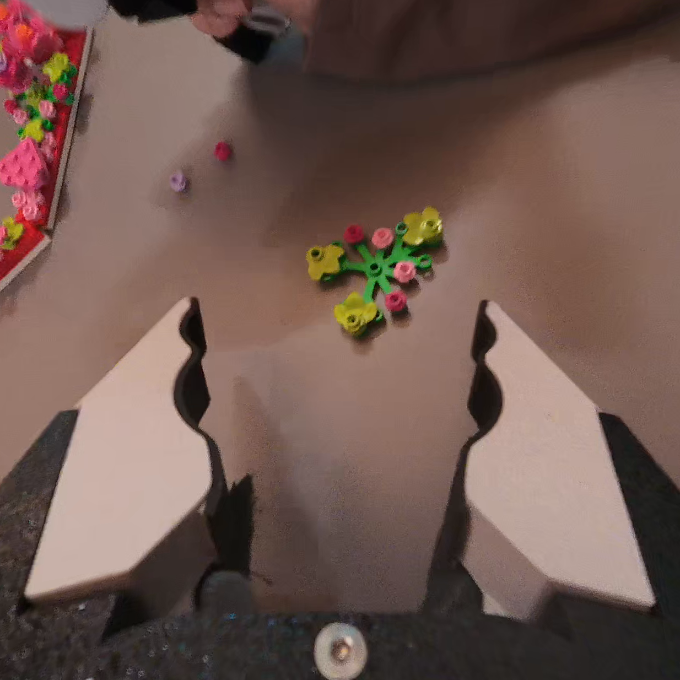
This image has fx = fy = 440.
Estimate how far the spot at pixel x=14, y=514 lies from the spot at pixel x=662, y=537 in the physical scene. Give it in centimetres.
Roughly 9.8 centimetres.

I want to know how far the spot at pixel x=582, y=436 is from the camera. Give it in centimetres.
Roughly 8.3 centimetres from the viewpoint.

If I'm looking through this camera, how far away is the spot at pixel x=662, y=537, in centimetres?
About 6.6 centimetres from the camera.

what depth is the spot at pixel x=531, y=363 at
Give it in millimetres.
Maybe 102 millimetres.

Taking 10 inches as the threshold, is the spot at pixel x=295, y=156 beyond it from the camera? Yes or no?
no

